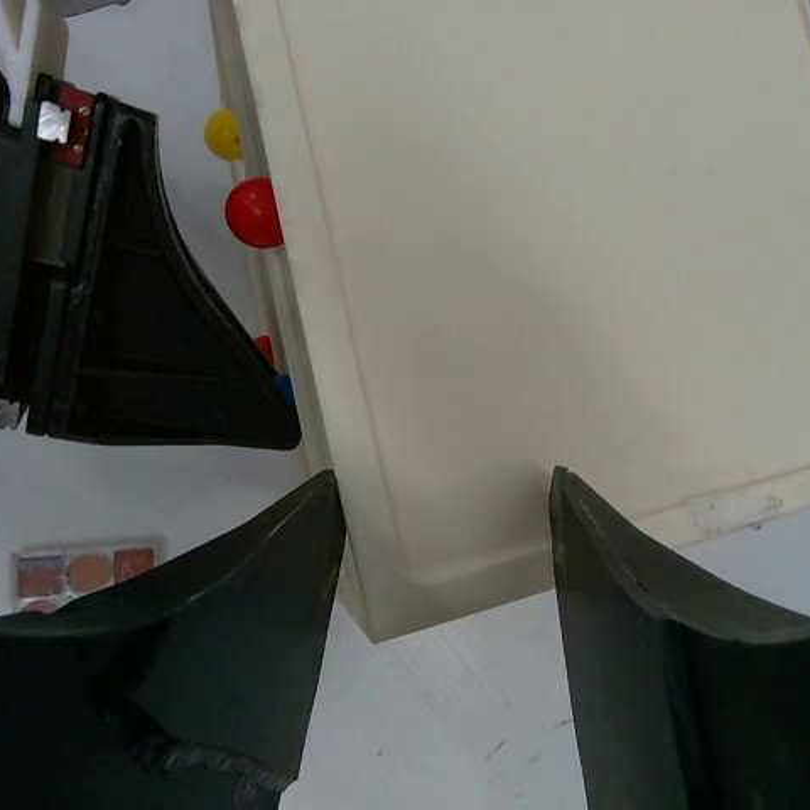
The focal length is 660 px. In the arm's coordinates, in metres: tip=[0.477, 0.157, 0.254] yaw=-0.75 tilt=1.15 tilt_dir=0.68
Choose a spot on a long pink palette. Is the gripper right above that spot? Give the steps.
Long pink palette: at (86, 571)
Where the gripper would land: (446, 488)
Error right in the picture ~ -0.123 m
Error up in the picture ~ -0.019 m
Picture right, in the arm's axes = (cos(yaw), sin(yaw)) = (cos(-0.75), sin(-0.75)) = (0.732, -0.682)
Picture up, in the arm's axes = (-sin(yaw), cos(yaw)) = (0.682, 0.732)
Move = error right * picture right + error up * picture up = -0.123 * (0.732, -0.682) + (-0.019) * (0.682, 0.732) = (-0.103, 0.070) m
Goal = tip + move = (0.477, 0.157) + (-0.103, 0.070) = (0.374, 0.227) m
Length of the move = sqrt((-0.103)**2 + 0.070**2) = 0.125 m
Lined up (within 0.02 m)? 0.125 >= 0.02, so no
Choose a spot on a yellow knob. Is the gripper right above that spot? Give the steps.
Yellow knob: at (225, 132)
Where the gripper would land: (446, 488)
Error right in the picture ~ -0.066 m
Error up in the picture ~ 0.149 m
Picture right, in the arm's axes = (cos(yaw), sin(yaw)) = (cos(-0.75), sin(-0.75)) = (0.732, -0.682)
Picture up, in the arm's axes = (-sin(yaw), cos(yaw)) = (0.682, 0.732)
Move = error right * picture right + error up * picture up = -0.066 * (0.732, -0.682) + 0.149 * (0.682, 0.732) = (0.053, 0.154) m
Goal = tip + move = (0.477, 0.157) + (0.053, 0.154) = (0.530, 0.311) m
Length of the move = sqrt(0.053**2 + 0.154**2) = 0.163 m
Lined up (within 0.02 m)? 0.163 >= 0.02, so no
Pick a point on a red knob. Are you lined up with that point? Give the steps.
Red knob: at (252, 211)
Where the gripper would land: (446, 488)
Error right in the picture ~ -0.048 m
Error up in the picture ~ 0.074 m
Picture right, in the arm's axes = (cos(yaw), sin(yaw)) = (cos(-0.75), sin(-0.75)) = (0.732, -0.682)
Picture up, in the arm's axes = (-sin(yaw), cos(yaw)) = (0.682, 0.732)
Move = error right * picture right + error up * picture up = -0.048 * (0.732, -0.682) + 0.074 * (0.682, 0.732) = (0.015, 0.087) m
Goal = tip + move = (0.477, 0.157) + (0.015, 0.087) = (0.492, 0.244) m
Length of the move = sqrt(0.015**2 + 0.087**2) = 0.088 m
Lined up (within 0.02 m)? 0.088 >= 0.02, so no
